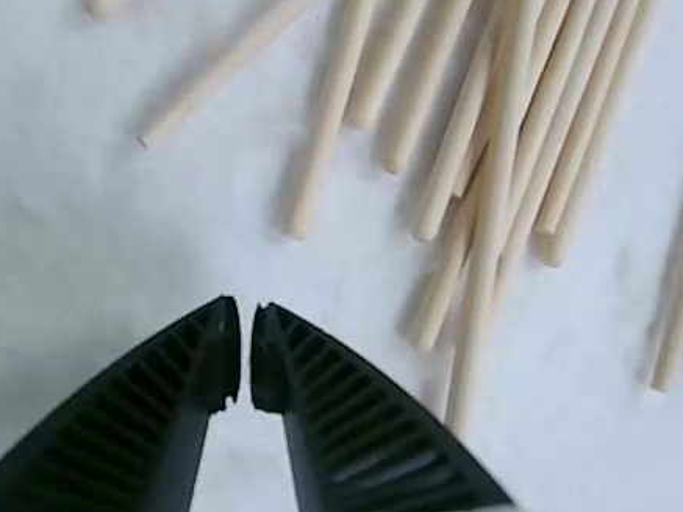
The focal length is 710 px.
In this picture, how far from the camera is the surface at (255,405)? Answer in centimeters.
Around 12.7 centimeters.
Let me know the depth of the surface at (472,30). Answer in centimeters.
Around 17.6 centimeters.
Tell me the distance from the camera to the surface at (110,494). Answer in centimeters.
Around 8.7 centimeters.
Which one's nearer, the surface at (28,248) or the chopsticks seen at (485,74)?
The surface at (28,248).
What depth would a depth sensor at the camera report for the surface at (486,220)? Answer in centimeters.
Around 17.1 centimeters.
